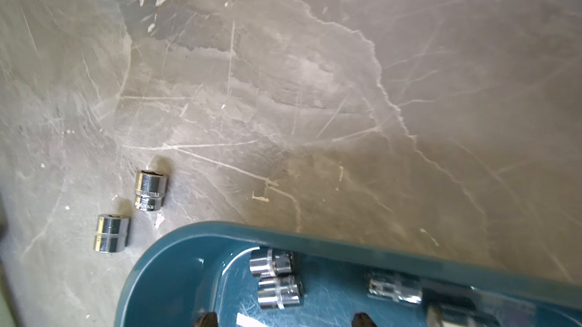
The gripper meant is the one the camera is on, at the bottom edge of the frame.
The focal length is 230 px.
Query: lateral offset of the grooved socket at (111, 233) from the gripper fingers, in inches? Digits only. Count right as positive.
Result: -4.9
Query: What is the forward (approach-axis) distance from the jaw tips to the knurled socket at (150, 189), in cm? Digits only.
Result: 8.3
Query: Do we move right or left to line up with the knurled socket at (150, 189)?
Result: left
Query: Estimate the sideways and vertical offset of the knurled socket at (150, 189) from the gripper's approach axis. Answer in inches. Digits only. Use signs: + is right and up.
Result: -3.6, 0.8
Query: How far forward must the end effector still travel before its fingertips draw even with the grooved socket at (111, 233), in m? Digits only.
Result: 0.076
